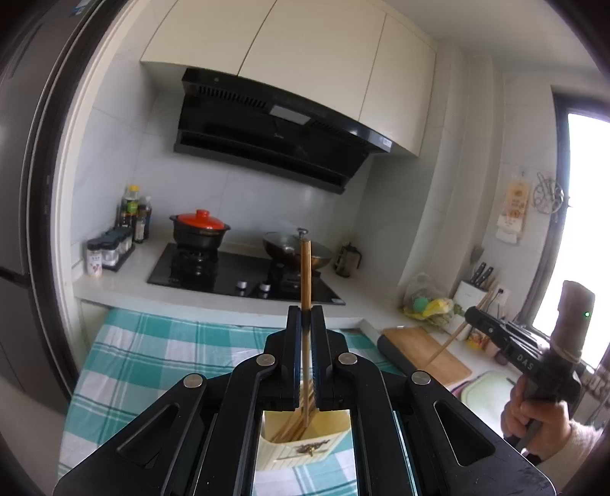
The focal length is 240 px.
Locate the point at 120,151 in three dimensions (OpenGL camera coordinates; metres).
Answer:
(-0.704, 0.392, -0.643)

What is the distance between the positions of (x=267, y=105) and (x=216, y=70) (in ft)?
0.817

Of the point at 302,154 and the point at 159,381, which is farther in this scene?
the point at 302,154

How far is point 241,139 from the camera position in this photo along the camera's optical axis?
0.909 meters

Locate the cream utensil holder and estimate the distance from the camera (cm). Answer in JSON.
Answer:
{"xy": [305, 450], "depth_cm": 26.9}

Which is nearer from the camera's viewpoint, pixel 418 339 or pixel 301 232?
pixel 418 339

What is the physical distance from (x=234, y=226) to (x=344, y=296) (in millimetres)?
645

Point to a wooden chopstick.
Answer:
(305,275)

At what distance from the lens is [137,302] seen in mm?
544

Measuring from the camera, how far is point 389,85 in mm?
804

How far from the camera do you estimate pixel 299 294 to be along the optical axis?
91.6 cm

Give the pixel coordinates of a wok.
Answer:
[296,250]

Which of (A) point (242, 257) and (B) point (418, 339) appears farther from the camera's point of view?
(A) point (242, 257)

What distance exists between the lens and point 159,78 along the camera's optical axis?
0.628 metres

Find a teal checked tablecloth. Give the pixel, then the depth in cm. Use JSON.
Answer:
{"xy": [145, 359], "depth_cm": 42.2}

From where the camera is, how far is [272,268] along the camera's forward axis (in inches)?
41.96

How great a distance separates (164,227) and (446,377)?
1319mm

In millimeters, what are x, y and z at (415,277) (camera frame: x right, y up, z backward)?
(530, -118, -1016)

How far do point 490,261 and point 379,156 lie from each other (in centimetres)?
86.1

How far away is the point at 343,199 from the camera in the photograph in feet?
4.393

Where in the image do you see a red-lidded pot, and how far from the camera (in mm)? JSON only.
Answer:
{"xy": [200, 229], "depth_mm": 776}

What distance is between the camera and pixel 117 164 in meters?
0.653
